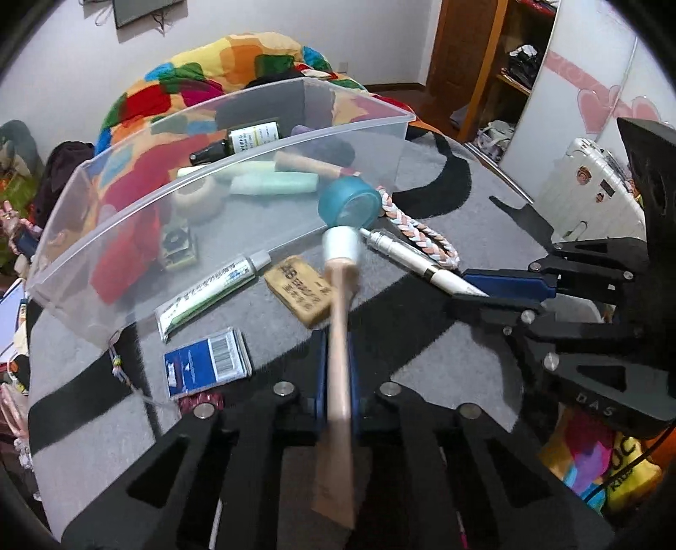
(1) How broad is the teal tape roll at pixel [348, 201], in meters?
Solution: I'd put it at 0.040m.
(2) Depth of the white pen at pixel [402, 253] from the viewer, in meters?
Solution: It's roughly 0.154m from the lens.
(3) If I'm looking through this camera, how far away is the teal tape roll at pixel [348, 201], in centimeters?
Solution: 14.5cm or so.
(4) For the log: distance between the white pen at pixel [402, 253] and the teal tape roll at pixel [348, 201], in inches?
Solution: roughly 1.8in
